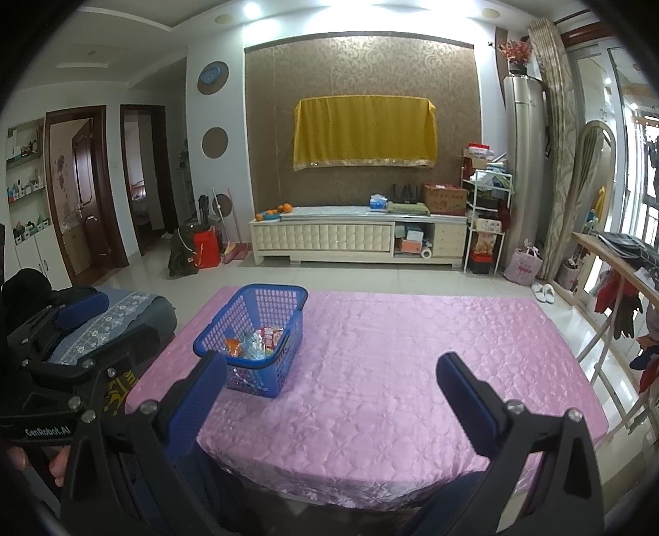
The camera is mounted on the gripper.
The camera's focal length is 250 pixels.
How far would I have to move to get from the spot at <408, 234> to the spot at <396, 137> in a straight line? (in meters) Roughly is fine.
About 0.8 metres
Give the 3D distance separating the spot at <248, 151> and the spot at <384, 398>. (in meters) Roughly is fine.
About 2.2 metres
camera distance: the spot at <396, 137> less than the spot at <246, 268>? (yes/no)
Yes
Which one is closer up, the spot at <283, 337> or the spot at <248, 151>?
The spot at <283, 337>
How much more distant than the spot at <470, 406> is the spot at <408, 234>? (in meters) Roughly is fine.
About 1.7 metres
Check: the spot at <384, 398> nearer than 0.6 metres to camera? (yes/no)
Yes
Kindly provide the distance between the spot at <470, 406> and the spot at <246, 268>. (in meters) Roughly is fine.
About 2.1 metres
